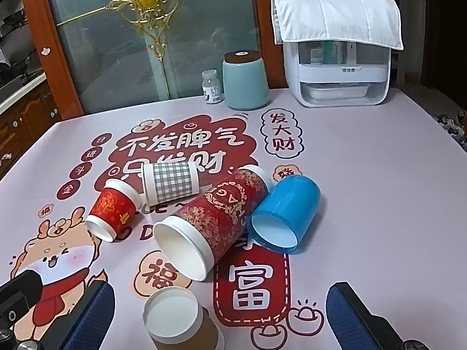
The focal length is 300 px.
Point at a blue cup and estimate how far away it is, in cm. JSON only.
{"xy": [285, 215], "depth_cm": 35.5}
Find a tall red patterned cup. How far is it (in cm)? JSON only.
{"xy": [212, 222], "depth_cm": 34.5}
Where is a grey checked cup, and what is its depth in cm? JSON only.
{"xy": [169, 183], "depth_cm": 45.7}
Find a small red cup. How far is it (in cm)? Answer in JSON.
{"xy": [112, 210], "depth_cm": 42.4}
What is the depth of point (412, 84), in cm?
259.0
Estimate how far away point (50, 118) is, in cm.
184.0
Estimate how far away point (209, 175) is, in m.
0.536
